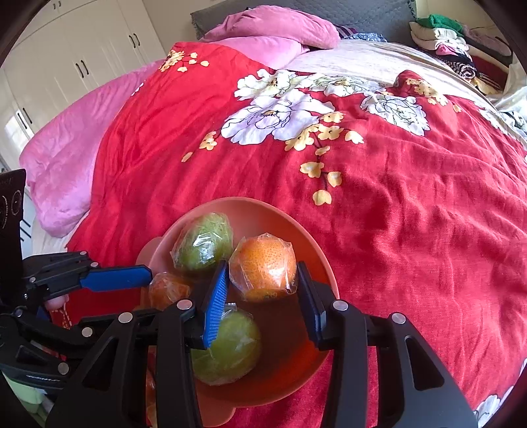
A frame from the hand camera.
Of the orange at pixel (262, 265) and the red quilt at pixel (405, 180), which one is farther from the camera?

The red quilt is farther.

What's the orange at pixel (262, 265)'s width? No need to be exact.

About 4 cm, judging by the image.

